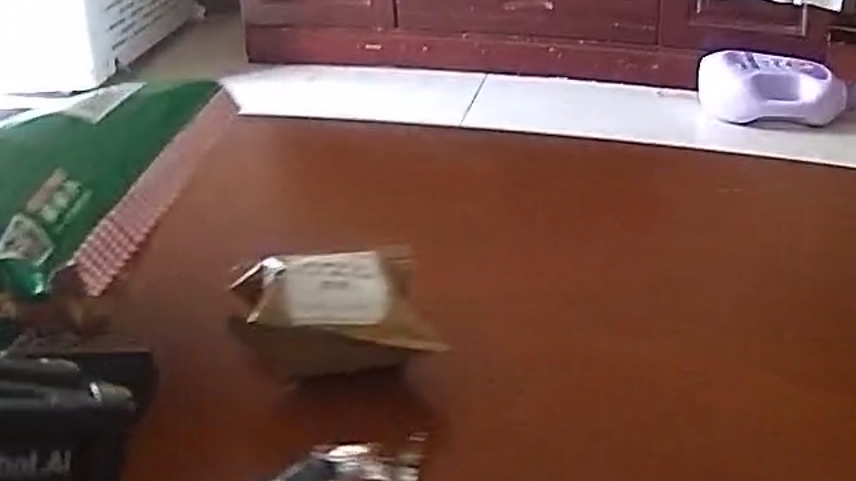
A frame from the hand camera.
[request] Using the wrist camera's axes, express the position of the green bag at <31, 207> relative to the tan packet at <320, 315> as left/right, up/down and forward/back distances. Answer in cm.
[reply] left by 7.7 centimetres / up by 2.9 centimetres / back by 2.6 centimetres
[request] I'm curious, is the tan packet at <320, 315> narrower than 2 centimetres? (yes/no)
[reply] no
